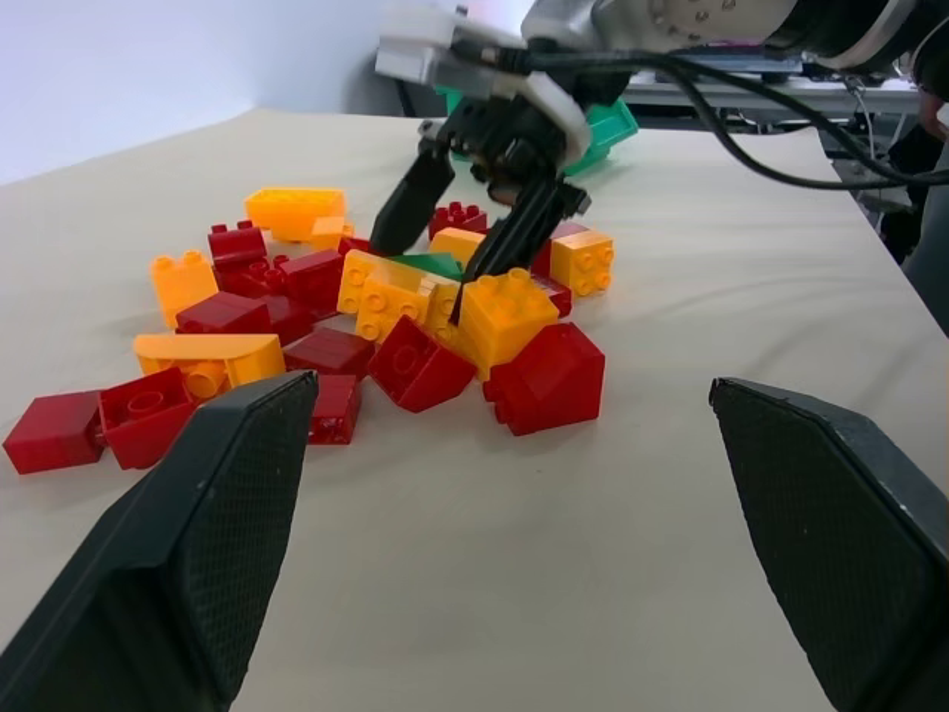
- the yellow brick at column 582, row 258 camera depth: 13 inches
